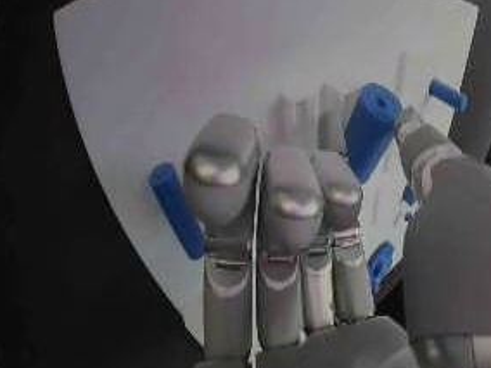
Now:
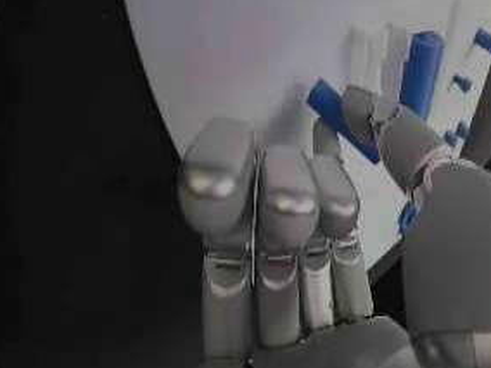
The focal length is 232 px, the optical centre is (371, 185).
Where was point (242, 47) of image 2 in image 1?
[174, 117]
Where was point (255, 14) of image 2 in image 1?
[183, 87]
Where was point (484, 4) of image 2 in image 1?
[439, 54]
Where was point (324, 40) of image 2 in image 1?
[255, 107]
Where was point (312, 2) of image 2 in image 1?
[239, 71]
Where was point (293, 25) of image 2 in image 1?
[221, 94]
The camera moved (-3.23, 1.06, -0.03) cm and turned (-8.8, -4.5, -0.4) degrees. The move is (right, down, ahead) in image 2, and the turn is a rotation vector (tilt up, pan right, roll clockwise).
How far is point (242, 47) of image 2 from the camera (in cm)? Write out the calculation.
Match in image 1: (174, 117)
Lens distortion: too large to triangulate
Estimated depth ≈ 9.4 cm
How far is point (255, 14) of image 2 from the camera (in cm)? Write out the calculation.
Match in image 1: (183, 87)
Lens distortion: too large to triangulate
Estimated depth ≈ 9.0 cm
